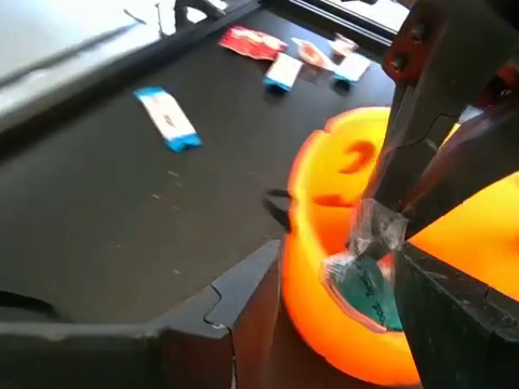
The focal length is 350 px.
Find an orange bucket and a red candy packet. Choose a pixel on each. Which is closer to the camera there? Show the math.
Orange bucket: pixel (509, 233), depth ≈ 24.9 cm
Red candy packet: pixel (252, 43), depth ≈ 51.7 cm
Compare the depths: 24.9 < 51.7
Answer: orange bucket
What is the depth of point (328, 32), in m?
0.60
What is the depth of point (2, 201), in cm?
29.5
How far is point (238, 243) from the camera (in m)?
0.32
